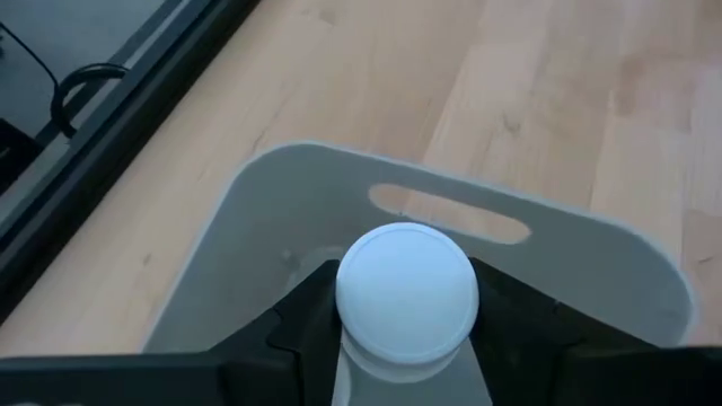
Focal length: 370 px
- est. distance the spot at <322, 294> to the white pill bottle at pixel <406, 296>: 0.021 m
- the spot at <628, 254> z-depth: 0.115 m
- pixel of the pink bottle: can't see any pink bottle
